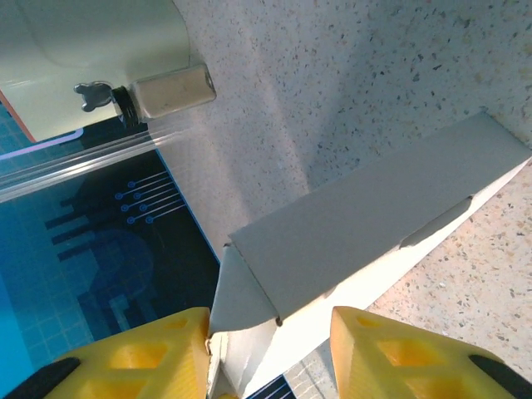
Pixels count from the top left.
Compute the depth of the box at x=337, y=247 in camera coordinates. Reply in plain English. -> The estimated depth of the box at x=337, y=247 from the camera is 10 cm.
In the wrist camera image, what side-to-side and up-down translation aligns the tool tip with the box at x=337, y=247? Reply in plain English. -> Aiming the tool tip at the box at x=337, y=247 without moving forward requires 2 cm right and 2 cm up.
